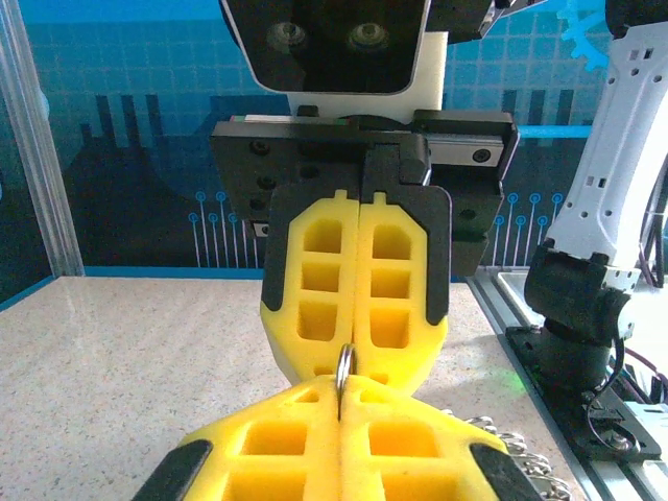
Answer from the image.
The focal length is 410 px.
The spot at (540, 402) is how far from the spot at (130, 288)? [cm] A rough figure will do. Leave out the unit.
60
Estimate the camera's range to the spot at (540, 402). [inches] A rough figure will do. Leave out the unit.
16
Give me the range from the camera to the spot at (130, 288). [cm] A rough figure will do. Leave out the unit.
66
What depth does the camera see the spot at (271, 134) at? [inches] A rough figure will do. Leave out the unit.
5
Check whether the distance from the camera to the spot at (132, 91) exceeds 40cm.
Yep.
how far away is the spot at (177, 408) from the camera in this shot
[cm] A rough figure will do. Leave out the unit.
40
